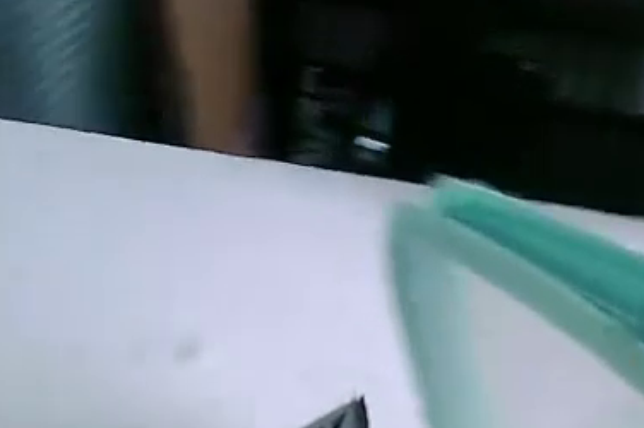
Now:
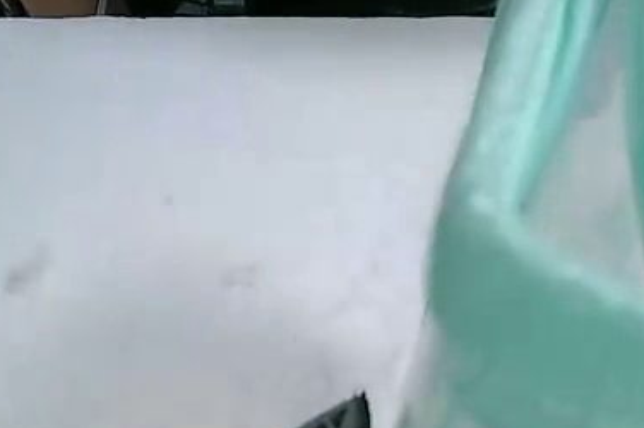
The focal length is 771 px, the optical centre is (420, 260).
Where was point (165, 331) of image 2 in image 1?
[288, 423]
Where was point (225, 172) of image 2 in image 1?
[351, 305]
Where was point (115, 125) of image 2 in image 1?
[272, 255]
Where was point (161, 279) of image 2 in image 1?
[290, 382]
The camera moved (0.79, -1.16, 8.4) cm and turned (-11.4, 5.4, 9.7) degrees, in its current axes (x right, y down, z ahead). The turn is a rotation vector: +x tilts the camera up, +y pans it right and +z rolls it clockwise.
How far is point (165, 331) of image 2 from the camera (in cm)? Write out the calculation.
Same point in image 1: (288, 423)
Lens distortion: small
Corrected for the turn = (288, 423) rotated by (11.4, -5.4, -9.7) degrees = (233, 295)
Disparity in x = 233 - 165 = 68 px
Pixels from centre = 233 - 420 = -187 px
Depth = (focal length · move right - pixels from centre · move ahead) / disparity = (771 · 0.79 - (-187) · 8.4) / 68 = (609.09 - (-1570.8)) / 68 = 2179.89 / 68 = 32.1 cm
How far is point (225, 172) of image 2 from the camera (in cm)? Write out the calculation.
Same point in image 1: (351, 305)
Lens distortion: small
Corrected for the turn = (351, 305) rotated by (11.4, -5.4, -9.7) degrees = (272, 169)
Disparity in x = 272 - 225 = 47 px
Pixels from centre = 272 - 420 = -148 px
Depth = (focal length · move right - pixels from centre · move ahead) / disparity = (771 · 0.79 - (-148) · 8.4) / 47 = (609.09 - (-1243.2)) / 47 = 1852.29 / 47 = 39.4 cm
